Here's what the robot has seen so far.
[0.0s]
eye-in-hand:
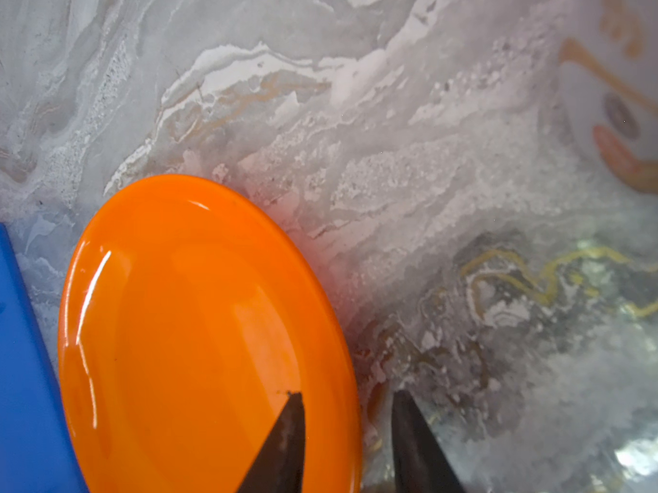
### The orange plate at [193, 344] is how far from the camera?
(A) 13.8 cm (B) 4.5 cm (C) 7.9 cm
(A)

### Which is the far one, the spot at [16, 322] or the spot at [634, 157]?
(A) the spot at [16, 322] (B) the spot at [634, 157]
(A)

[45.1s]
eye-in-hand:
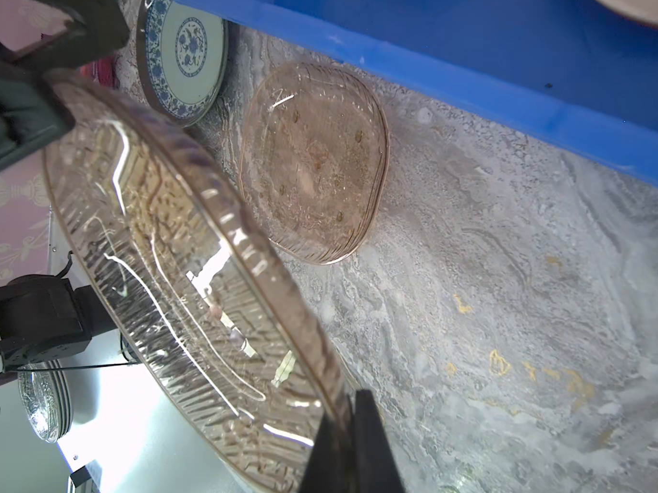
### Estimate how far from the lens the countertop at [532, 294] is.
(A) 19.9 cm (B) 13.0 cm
(A)

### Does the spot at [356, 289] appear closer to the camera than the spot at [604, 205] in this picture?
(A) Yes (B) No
(B)

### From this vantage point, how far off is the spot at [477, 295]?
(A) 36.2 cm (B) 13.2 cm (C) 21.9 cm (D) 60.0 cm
(C)

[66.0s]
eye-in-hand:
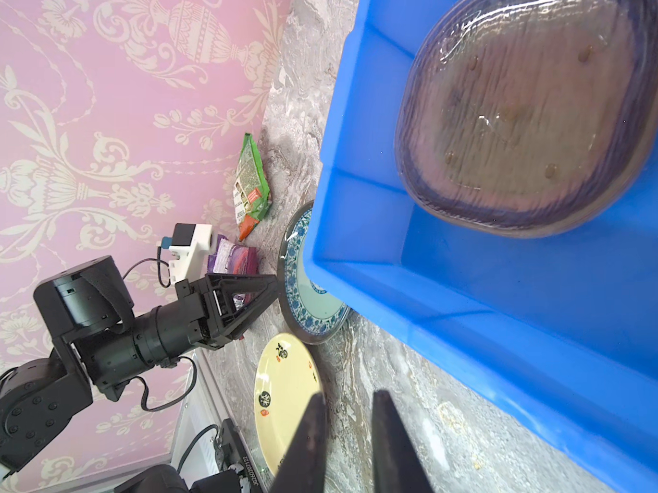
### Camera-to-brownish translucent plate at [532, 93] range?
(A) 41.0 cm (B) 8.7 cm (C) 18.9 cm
(C)

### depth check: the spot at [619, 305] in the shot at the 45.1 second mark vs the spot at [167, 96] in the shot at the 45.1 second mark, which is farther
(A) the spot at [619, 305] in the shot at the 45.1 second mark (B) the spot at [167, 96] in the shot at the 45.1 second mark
(B)

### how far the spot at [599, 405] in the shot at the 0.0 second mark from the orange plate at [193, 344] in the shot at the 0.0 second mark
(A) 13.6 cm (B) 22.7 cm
(A)

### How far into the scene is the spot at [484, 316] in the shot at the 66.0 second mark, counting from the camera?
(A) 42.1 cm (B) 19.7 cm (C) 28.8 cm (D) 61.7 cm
(B)

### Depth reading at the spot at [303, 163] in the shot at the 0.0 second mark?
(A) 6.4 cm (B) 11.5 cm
(B)

